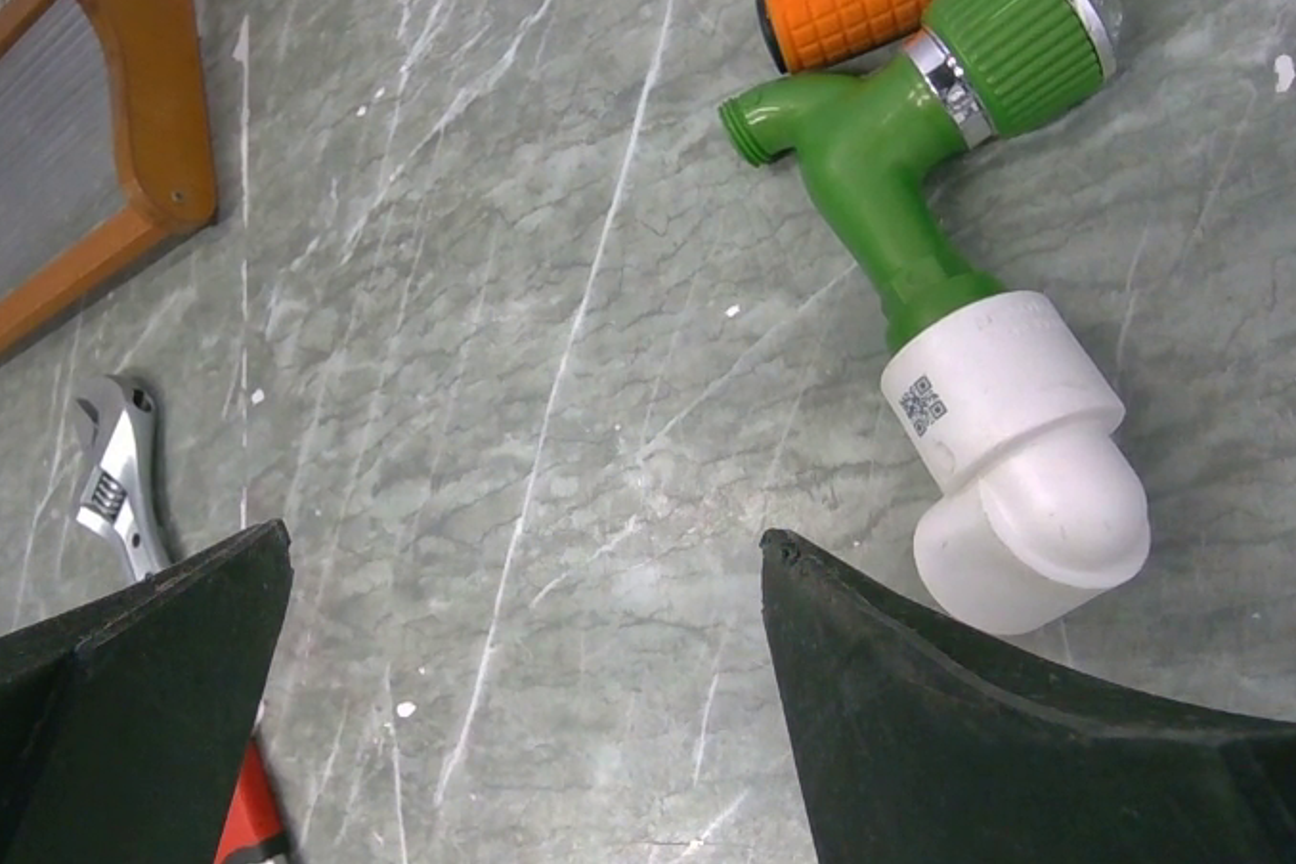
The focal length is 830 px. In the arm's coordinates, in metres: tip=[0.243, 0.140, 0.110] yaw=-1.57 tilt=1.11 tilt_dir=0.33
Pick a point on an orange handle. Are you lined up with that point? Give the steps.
Orange handle: at (807, 27)
Where the gripper would land if it went straight down: (727, 548)
Gap right in the image ≈ 0.036 m
Gap up in the image ≈ 0.131 m
Image right, in the arm's axes = (cos(yaw), sin(yaw)) = (cos(-1.57), sin(-1.57)) = (0.001, -1.000)
Image up, in the arm's axes = (-sin(yaw), cos(yaw)) = (1.000, 0.001)
Move = gap right * image right + gap up * image up = 0.036 * (0.001, -1.000) + 0.131 * (1.000, 0.001) = (0.131, -0.036) m
Target = tip + move = (0.243, 0.140) + (0.131, -0.036) = (0.374, 0.104) m
Length of the move = sqrt(0.131^2 + (-0.036)^2) = 0.136 m
Lined up (within 0.02 m)? 0.136 >= 0.02, so no
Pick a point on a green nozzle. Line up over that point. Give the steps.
Green nozzle: at (1010, 52)
Where the gripper would land if it went straight down: (727, 548)
Gap right in the image ≈ 0.080 m
Gap up in the image ≈ 0.104 m
Image right, in the arm's axes = (cos(yaw), sin(yaw)) = (cos(-1.57), sin(-1.57)) = (0.001, -1.000)
Image up, in the arm's axes = (-sin(yaw), cos(yaw)) = (1.000, 0.001)
Move = gap right * image right + gap up * image up = 0.080 * (0.001, -1.000) + 0.104 * (1.000, 0.001) = (0.104, -0.080) m
Target = tip + move = (0.243, 0.140) + (0.104, -0.080) = (0.347, 0.060) m
Length of the move = sqrt(0.104^2 + (-0.080)^2) = 0.131 m
Lined up to begin with (within 0.02 m)? 0.131 >= 0.02, so no
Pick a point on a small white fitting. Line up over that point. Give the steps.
Small white fitting: at (1033, 534)
Where the gripper would land if it went straight down: (727, 548)
Gap right in the image ≈ 0.077 m
Gap up in the image ≈ 0.002 m
Image right, in the arm's axes = (cos(yaw), sin(yaw)) = (cos(-1.57), sin(-1.57)) = (0.001, -1.000)
Image up, in the arm's axes = (-sin(yaw), cos(yaw)) = (1.000, 0.001)
Move = gap right * image right + gap up * image up = 0.077 * (0.001, -1.000) + 0.002 * (1.000, 0.001) = (0.002, -0.077) m
Target = tip + move = (0.243, 0.140) + (0.002, -0.077) = (0.245, 0.063) m
Length of the move = sqrt(0.002^2 + (-0.077)^2) = 0.077 m
Lined up to begin with (within 0.02 m)? 0.077 >= 0.02, so no
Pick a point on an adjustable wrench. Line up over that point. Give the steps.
Adjustable wrench: at (115, 410)
Where the gripper would land if it went straight down: (727, 548)
Gap right in the image ≈ -0.273 m
Gap up in the image ≈ 0.063 m
Image right, in the arm's axes = (cos(yaw), sin(yaw)) = (cos(-1.57), sin(-1.57)) = (0.001, -1.000)
Image up, in the arm's axes = (-sin(yaw), cos(yaw)) = (1.000, 0.001)
Move = gap right * image right + gap up * image up = -0.273 * (0.001, -1.000) + 0.063 * (1.000, 0.001) = (0.063, 0.273) m
Target = tip + move = (0.243, 0.140) + (0.063, 0.273) = (0.306, 0.413) m
Length of the move = sqrt(0.063^2 + 0.273^2) = 0.280 m
Lined up to begin with (within 0.02 m)? 0.280 >= 0.02, so no
